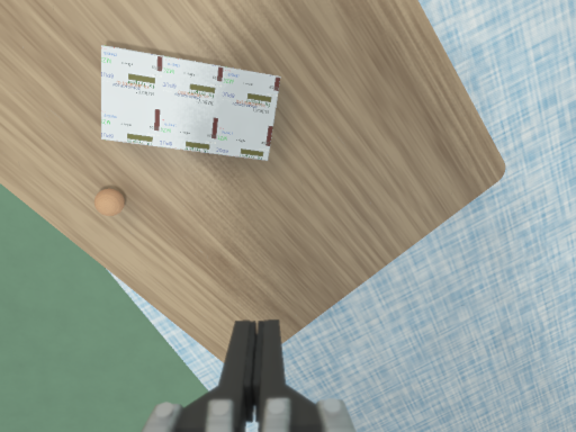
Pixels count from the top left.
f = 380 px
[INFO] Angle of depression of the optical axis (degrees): 67
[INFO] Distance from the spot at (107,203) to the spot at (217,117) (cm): 13.6
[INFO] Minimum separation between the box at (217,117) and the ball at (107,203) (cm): 5.1
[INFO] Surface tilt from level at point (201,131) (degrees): 0
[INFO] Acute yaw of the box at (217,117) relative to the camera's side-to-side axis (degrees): 10
